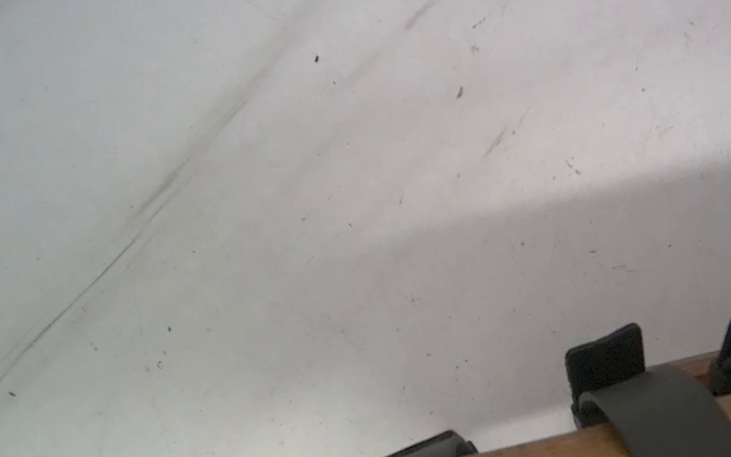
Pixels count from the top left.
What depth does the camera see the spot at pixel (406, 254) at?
The depth of the spot at pixel (406, 254) is 20.6 cm.
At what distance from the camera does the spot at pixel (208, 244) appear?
In camera coordinates, the spot at pixel (208, 244) has a depth of 22.7 cm.
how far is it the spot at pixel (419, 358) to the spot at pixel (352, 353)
The real-world distance between the spot at pixel (419, 358) and the spot at pixel (352, 353) is approximately 2.6 cm.
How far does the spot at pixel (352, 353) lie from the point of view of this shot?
The camera sees the spot at pixel (352, 353) at a depth of 20.3 cm.
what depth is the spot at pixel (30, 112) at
The depth of the spot at pixel (30, 112) is 25.8 cm.
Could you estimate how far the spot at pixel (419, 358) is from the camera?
The depth of the spot at pixel (419, 358) is 19.6 cm.
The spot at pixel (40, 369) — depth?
The camera depth at the spot at pixel (40, 369) is 23.1 cm.
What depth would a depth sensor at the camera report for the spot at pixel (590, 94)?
The distance between the lens and the spot at pixel (590, 94) is 20.4 cm.
